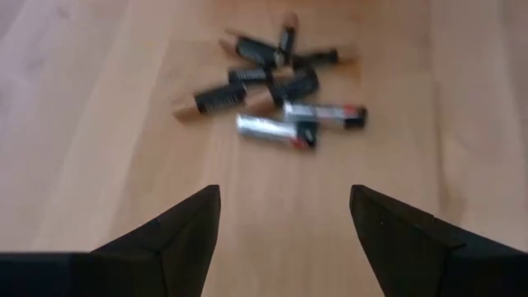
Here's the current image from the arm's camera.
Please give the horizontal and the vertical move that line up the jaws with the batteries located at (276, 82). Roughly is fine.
0 centimetres to the left, 4 centimetres up
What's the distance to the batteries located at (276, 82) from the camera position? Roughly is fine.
17 centimetres
